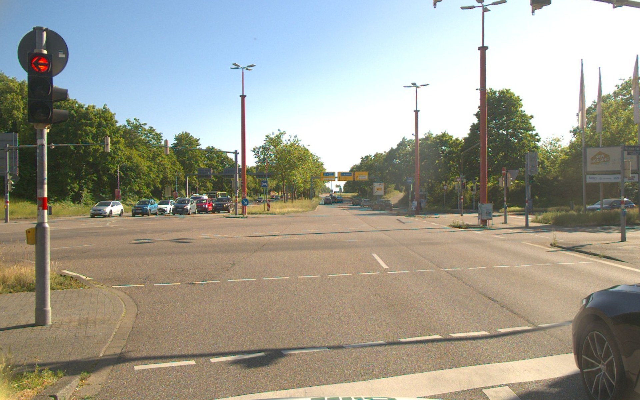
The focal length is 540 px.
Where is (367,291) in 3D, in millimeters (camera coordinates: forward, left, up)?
(9276, -731, -1548)

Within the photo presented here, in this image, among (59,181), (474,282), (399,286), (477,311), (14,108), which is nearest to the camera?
(477,311)

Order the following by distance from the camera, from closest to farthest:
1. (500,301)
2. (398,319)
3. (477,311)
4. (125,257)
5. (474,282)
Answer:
(398,319)
(477,311)
(500,301)
(474,282)
(125,257)

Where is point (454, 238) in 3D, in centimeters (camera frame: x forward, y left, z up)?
(2103, -503, -155)

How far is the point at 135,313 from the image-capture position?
24.3ft

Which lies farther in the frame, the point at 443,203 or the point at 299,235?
the point at 443,203

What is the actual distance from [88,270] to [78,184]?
6071 cm

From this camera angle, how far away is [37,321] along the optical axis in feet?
22.3

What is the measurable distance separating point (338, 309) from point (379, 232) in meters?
17.3

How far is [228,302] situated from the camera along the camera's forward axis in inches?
324

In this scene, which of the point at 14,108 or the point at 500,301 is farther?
the point at 14,108

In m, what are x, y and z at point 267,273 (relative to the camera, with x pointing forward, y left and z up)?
(11.35, 1.21, -1.54)

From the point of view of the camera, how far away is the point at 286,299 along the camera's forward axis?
8.50m

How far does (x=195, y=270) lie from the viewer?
11837 millimetres

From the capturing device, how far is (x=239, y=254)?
48.7ft

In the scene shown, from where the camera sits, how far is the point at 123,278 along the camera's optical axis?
417 inches

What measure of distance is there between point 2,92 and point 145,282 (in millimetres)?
81440

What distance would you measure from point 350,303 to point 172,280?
404 cm

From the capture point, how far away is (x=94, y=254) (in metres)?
14.9

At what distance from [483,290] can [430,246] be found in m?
8.26

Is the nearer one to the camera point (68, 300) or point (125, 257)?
point (68, 300)

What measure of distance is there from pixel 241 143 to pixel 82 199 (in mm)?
30105

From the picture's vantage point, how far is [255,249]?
1643 cm
